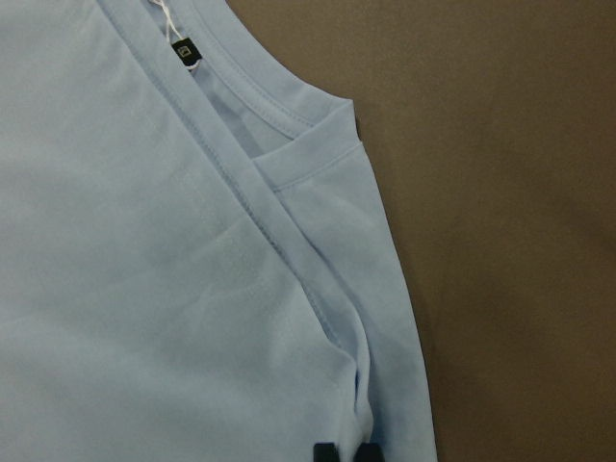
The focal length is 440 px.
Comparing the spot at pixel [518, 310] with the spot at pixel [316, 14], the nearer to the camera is the spot at pixel [518, 310].
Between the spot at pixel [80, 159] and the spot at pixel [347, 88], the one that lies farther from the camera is the spot at pixel [80, 159].
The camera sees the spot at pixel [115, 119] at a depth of 9.1 inches.
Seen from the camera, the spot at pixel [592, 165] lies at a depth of 6.4 inches.
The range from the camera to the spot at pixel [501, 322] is 6.5 inches.
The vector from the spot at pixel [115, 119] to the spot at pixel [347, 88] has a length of 4.8 inches.
